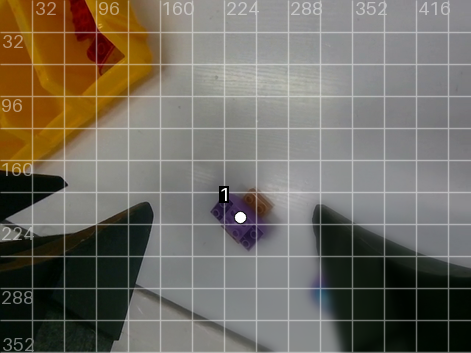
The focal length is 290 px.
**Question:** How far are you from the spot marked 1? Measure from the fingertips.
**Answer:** 17.2 centimeters

